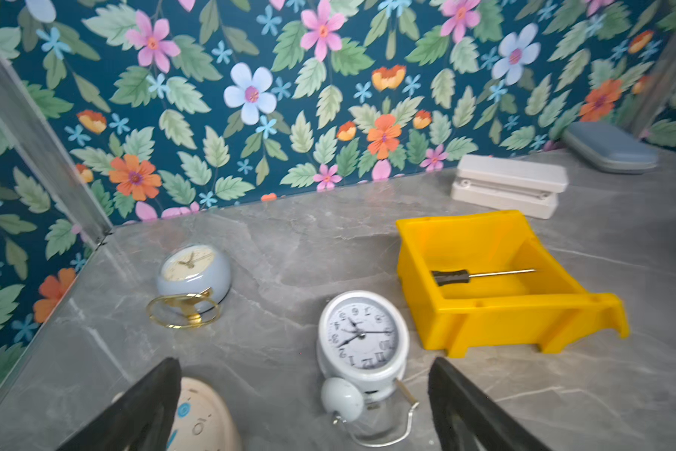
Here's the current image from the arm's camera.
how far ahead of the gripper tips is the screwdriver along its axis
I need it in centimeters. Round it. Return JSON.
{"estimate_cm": 19}
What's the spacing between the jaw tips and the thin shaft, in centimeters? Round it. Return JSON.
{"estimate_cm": 33}
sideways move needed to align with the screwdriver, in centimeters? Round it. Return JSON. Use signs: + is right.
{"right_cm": 17}
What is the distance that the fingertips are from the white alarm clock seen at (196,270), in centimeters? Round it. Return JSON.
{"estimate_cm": 26}
